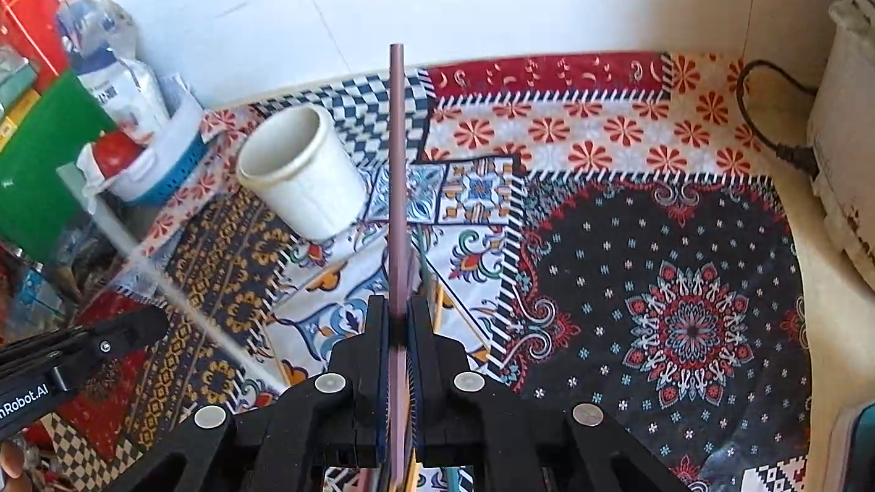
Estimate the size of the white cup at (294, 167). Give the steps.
Real size ≈ 12.2 cm
Edge pixels: (269, 117), (329, 237)
Size in pixels = √((329 - 269)² + (237 - 117)²) = 134 px
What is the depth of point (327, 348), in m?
0.282
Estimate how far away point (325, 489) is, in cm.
21.5
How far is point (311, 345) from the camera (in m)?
0.289
